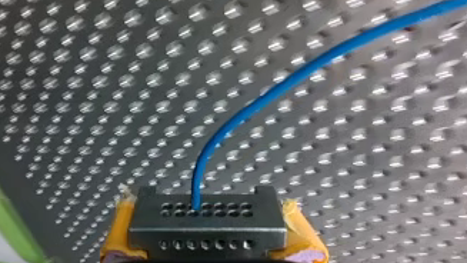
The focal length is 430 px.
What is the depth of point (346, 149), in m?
0.258
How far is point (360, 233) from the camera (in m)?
0.301
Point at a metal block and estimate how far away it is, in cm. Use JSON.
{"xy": [209, 217], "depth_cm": 11.5}
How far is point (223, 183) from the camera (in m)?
0.309
